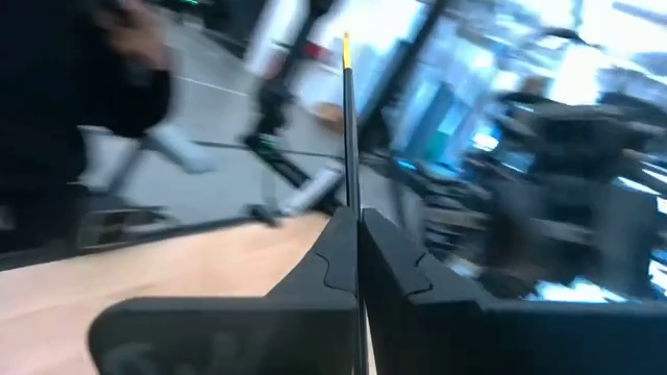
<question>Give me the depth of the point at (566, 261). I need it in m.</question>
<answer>0.203</answer>
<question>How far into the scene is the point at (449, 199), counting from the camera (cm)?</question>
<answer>25.0</answer>
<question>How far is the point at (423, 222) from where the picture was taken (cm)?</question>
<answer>25.5</answer>
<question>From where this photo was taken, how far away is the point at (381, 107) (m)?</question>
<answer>0.629</answer>
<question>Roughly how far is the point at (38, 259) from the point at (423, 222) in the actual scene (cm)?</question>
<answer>34.5</answer>
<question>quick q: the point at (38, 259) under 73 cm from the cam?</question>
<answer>Yes</answer>
